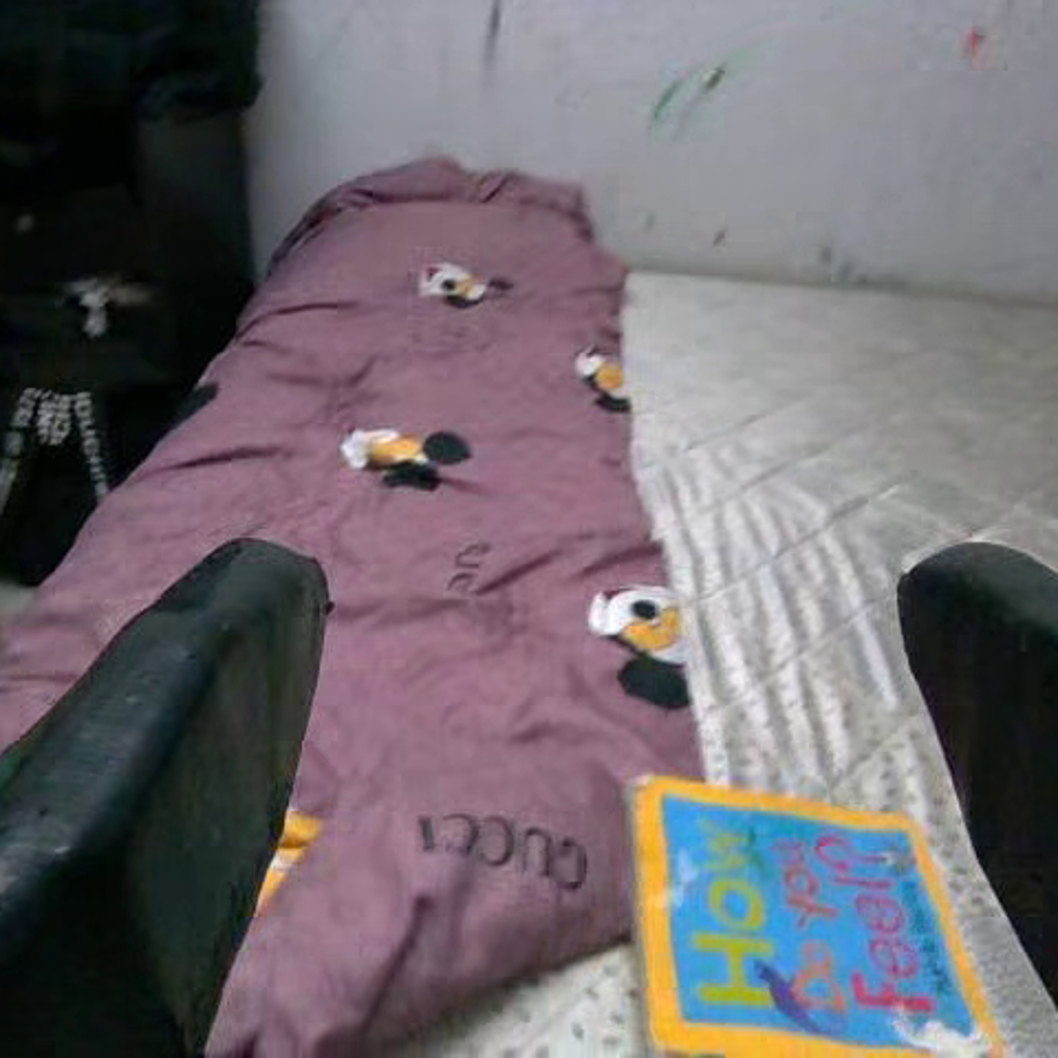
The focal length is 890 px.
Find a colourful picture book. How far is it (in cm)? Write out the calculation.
Position in the image: (801, 942)
Edge pixels: (638, 918), (955, 918)
Size in pixels = 955 - 638 = 317 px
True size ≈ 16.6 cm
Depth = focal length · true size / size in pixels = 890 · 16.6 / 317 = 46.6 cm
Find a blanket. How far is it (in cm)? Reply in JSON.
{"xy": [408, 620], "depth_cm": 61.6}
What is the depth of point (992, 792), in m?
0.086
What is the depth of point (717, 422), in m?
0.968
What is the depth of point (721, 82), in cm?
134.5
